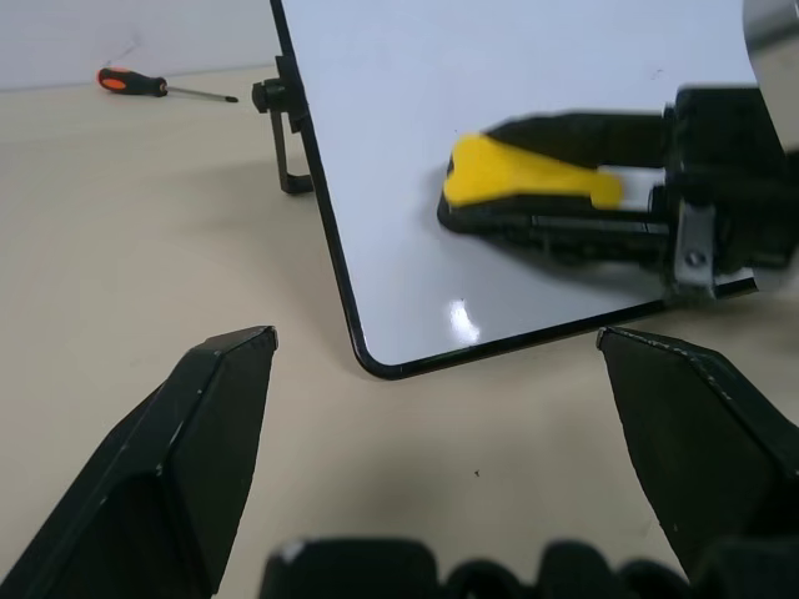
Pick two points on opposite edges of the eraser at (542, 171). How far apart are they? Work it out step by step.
Physical size ≈ 6.1 cm
Edges: (450, 170), (610, 172)
Size in pixels = √((610 − 450)² + (172 − 170)²) = 160 px
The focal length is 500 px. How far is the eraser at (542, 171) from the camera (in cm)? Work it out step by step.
Depth = focal length × physical size ÷ size in pixels = 500 × 6.1 ÷ 160 = 19.1 cm
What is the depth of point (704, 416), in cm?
7.1
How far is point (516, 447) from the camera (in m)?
0.155
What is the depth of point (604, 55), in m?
0.228
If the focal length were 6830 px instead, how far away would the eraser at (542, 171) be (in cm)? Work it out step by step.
Depth = focal length × physical size ÷ size in pixels = 6830 × 6.1 ÷ 160 = 260.4 cm
